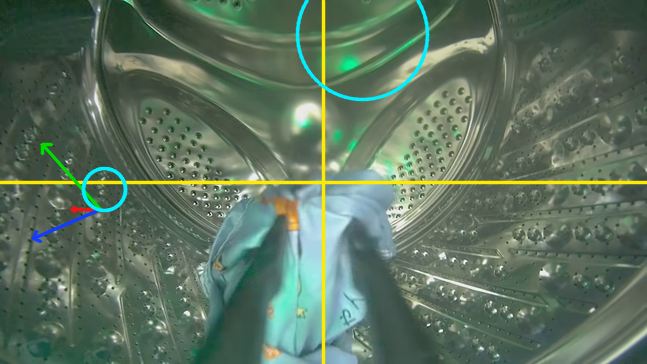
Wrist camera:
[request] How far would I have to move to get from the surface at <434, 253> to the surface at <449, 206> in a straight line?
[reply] about 7cm
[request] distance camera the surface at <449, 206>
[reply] about 36cm
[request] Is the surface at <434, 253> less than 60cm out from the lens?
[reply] yes
